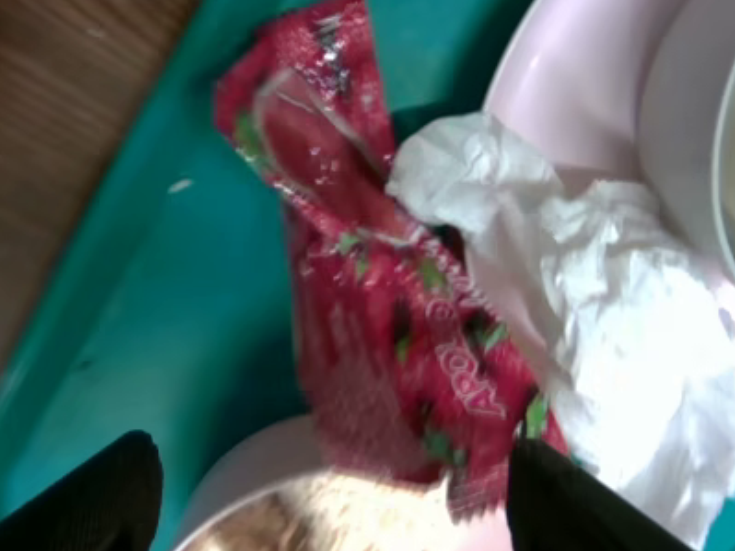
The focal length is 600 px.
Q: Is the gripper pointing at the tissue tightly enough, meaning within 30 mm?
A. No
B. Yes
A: A
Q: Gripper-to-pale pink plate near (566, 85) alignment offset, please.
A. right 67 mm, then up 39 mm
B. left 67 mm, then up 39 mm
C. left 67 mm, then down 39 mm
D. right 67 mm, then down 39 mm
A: A
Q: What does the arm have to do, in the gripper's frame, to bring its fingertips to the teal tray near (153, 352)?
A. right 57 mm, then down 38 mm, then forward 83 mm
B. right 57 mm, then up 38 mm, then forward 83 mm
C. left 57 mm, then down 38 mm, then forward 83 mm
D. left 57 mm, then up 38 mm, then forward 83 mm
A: C
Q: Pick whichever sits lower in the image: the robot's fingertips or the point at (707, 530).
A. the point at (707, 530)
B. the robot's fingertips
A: A
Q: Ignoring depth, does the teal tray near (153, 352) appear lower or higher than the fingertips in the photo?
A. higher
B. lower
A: A
